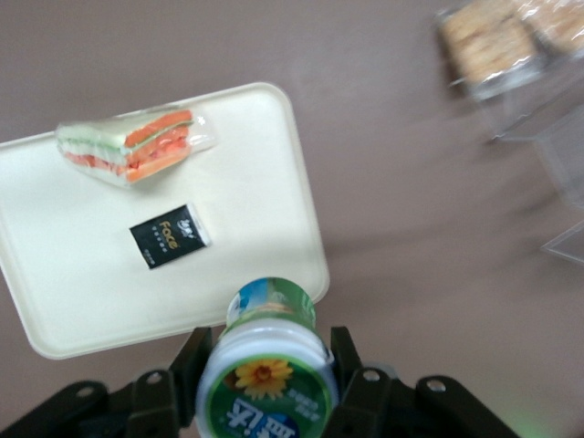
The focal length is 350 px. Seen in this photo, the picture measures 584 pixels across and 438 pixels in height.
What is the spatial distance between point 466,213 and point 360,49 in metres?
0.23

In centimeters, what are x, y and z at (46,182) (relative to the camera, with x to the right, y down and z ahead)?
(-30.0, -4.4, 41.8)

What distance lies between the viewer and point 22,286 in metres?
0.44

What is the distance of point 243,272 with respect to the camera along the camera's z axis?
43.6 cm

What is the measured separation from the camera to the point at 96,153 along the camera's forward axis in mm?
337

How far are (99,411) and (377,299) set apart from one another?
1.265 feet

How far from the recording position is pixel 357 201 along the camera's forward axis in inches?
16.75

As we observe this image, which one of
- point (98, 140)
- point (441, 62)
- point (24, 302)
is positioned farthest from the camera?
point (24, 302)

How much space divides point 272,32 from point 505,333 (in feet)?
1.55

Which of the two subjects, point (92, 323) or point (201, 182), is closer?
point (201, 182)

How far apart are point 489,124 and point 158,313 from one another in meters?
0.47

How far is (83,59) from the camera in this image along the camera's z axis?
398 millimetres

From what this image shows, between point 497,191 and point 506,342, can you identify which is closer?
point 497,191

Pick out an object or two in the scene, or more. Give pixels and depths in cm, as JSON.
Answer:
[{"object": "green gum", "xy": [270, 366], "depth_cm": 12.5}]

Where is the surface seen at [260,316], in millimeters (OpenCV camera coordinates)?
(-15, 41, 147)

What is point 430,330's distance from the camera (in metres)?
0.45

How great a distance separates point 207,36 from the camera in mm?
394

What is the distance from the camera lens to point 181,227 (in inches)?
15.69
